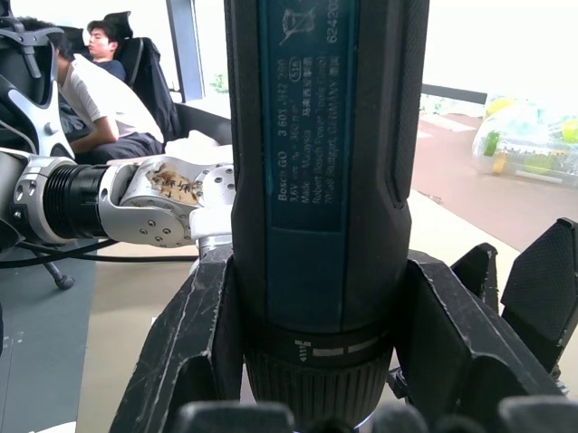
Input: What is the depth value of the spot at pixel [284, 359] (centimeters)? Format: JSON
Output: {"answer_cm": 7.5}
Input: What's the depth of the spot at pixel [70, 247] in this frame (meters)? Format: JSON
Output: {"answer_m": 0.294}
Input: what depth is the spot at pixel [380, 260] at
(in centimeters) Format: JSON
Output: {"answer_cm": 6.6}
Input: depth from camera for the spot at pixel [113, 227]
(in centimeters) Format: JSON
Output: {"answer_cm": 24.3}
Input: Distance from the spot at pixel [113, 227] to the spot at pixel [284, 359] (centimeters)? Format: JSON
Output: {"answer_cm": 20.7}
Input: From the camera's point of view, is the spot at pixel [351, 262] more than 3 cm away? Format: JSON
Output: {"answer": true}
